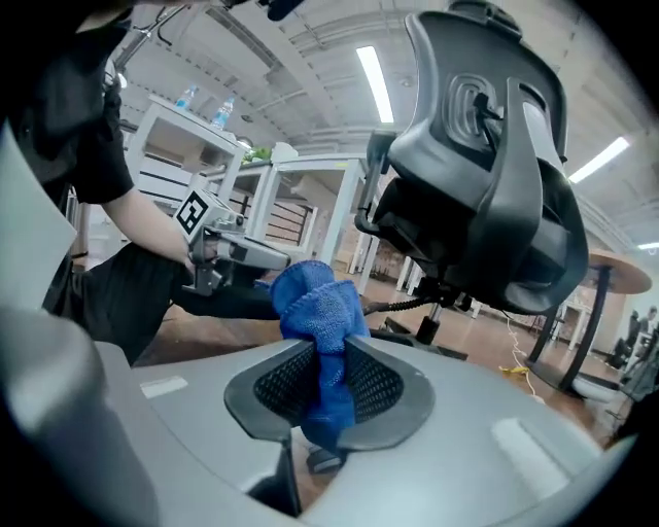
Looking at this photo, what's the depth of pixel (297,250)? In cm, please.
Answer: 308.7 centimeters.
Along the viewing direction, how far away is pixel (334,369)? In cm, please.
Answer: 9.2 centimeters.
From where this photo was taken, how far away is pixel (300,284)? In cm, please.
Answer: 11.2 centimeters.
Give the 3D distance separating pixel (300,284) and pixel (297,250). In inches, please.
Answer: 120.2 inches.
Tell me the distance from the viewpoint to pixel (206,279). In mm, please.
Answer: 201 millimeters.
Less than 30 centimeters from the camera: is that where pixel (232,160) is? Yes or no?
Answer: No.
